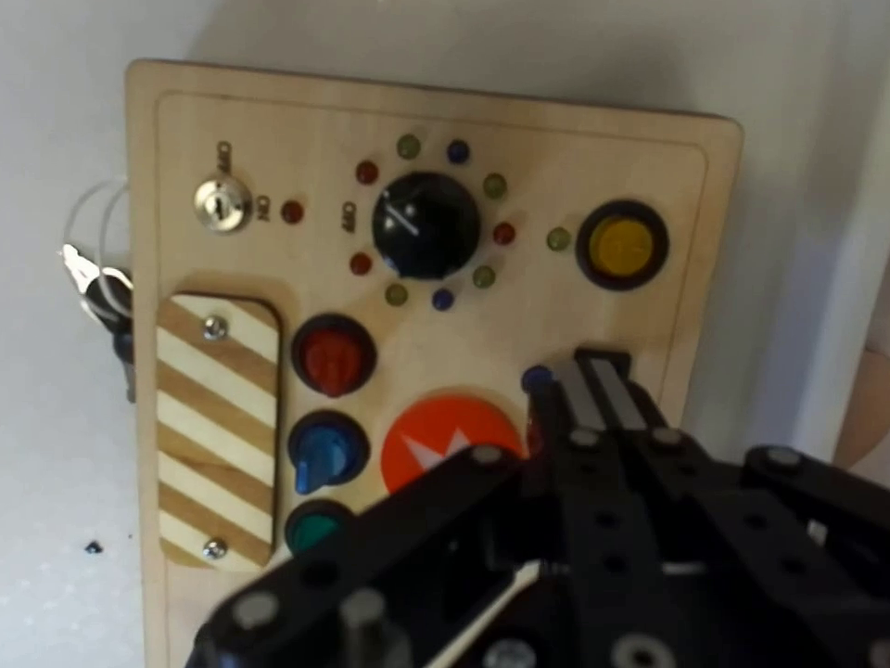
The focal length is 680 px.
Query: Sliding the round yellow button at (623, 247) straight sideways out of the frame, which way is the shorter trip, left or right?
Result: right
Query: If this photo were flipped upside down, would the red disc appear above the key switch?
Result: yes
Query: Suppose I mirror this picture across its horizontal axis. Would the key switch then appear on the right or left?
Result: left
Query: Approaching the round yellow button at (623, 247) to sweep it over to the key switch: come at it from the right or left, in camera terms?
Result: right
